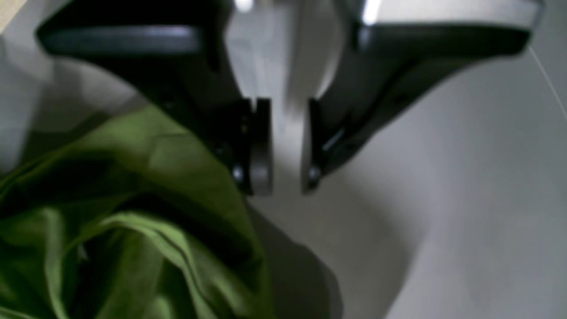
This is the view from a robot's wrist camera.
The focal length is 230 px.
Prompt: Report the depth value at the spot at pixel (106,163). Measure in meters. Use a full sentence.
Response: In this image, the depth of the spot at pixel (106,163) is roughly 0.123 meters.

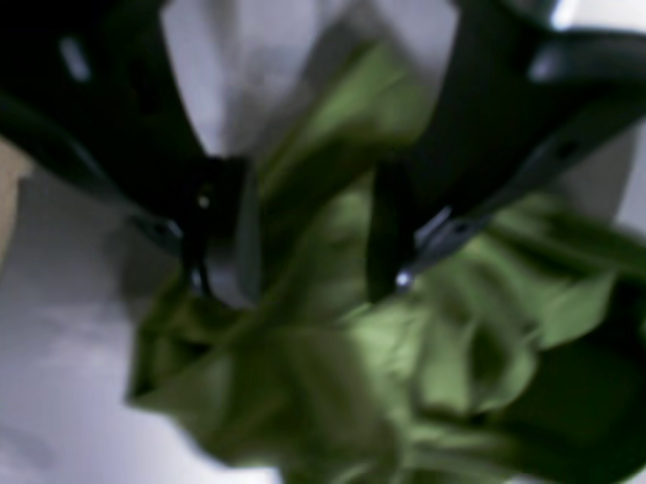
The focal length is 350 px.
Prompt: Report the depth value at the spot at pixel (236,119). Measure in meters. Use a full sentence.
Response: In this image, the depth of the spot at pixel (236,119) is roughly 0.159 meters.

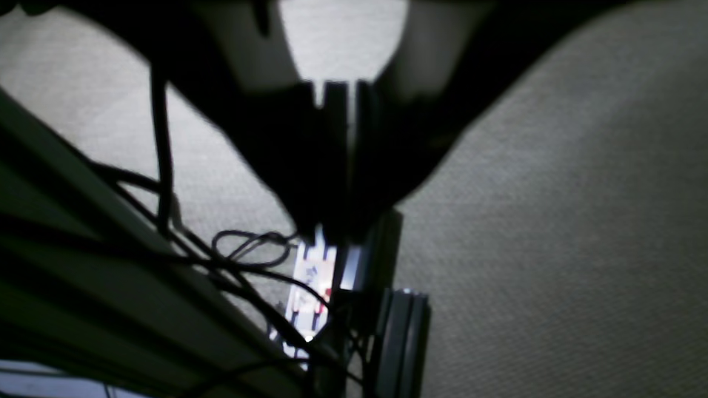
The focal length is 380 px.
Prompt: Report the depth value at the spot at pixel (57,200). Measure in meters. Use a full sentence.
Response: In this image, the depth of the spot at pixel (57,200) is roughly 0.139 meters.

